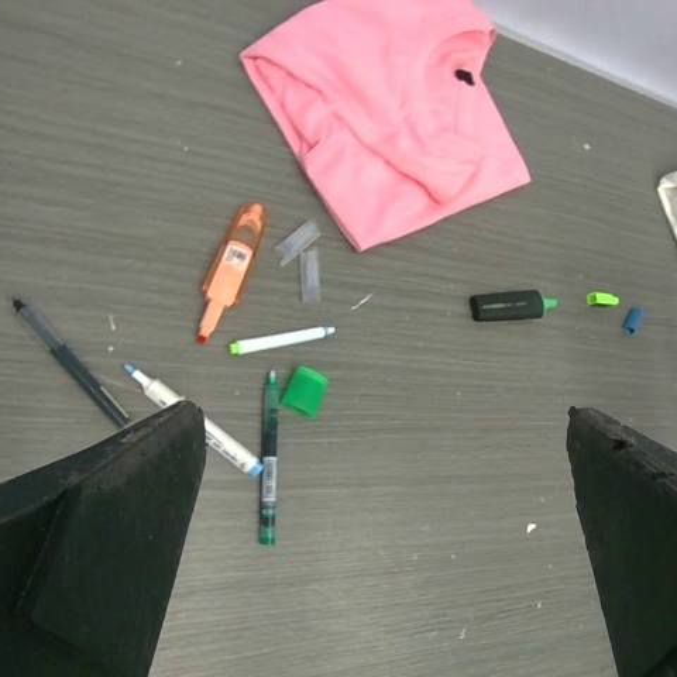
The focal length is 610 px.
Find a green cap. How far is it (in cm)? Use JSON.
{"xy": [309, 384], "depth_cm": 44.2}
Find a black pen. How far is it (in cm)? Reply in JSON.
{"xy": [27, 313], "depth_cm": 37.3}
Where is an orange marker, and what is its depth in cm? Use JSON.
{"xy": [243, 239], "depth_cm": 44.6}
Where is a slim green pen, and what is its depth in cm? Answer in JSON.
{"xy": [268, 508], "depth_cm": 41.2}
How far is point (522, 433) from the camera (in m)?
0.54
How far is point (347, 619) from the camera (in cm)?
43.0
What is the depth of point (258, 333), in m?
0.45
